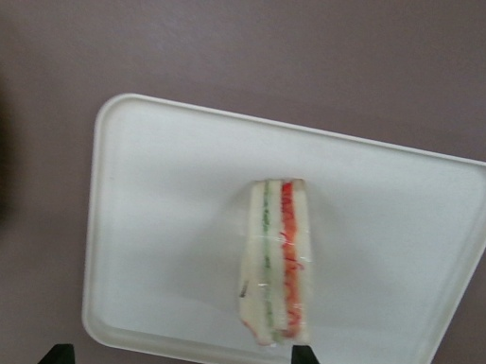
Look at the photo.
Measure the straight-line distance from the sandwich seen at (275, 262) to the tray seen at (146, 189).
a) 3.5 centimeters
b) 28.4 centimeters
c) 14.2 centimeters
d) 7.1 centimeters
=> c
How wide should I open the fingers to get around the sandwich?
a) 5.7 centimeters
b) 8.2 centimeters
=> a
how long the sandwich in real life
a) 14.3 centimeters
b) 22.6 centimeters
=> a
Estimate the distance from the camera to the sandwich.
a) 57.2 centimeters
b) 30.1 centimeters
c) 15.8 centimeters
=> b
